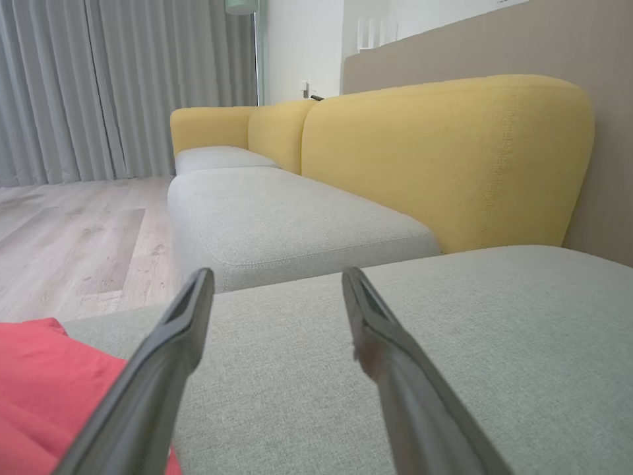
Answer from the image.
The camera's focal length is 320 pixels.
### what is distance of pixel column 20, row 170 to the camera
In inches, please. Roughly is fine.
107

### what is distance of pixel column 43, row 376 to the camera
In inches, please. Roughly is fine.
6

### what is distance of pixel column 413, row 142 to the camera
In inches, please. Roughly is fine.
36

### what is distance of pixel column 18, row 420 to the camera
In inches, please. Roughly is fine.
5

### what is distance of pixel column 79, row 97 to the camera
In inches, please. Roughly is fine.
110

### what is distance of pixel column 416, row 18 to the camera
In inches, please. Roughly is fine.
65

